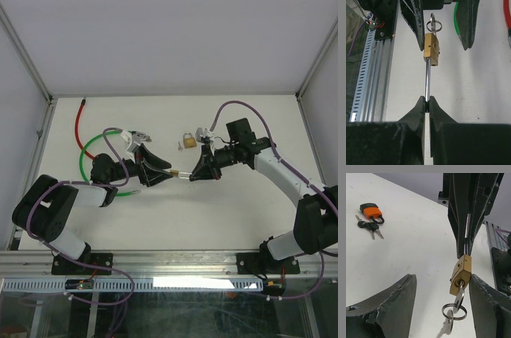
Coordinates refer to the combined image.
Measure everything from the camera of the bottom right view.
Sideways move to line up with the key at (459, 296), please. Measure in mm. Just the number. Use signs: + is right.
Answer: 14
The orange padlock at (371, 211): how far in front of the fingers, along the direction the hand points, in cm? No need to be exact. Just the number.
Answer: 29
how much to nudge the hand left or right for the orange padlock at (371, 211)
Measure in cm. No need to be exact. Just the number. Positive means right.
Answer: -19
